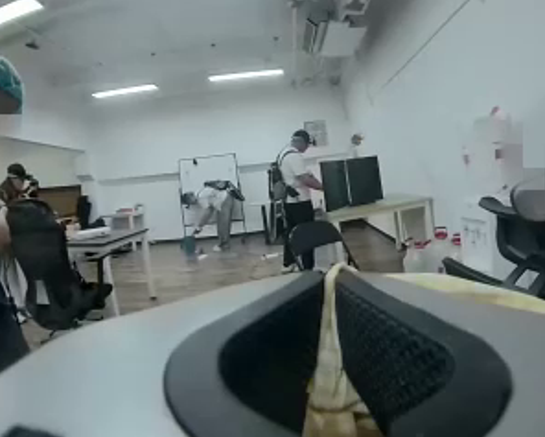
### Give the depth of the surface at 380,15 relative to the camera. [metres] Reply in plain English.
The depth of the surface at 380,15 is 2.62 metres.

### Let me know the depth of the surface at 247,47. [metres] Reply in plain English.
The distance between the lens and the surface at 247,47 is 4.18 metres.

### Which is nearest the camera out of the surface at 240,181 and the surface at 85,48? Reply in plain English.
Of the surface at 240,181 and the surface at 85,48, the shallower in depth is the surface at 85,48.

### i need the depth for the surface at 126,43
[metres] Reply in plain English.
The surface at 126,43 has a depth from the camera of 3.73 metres.

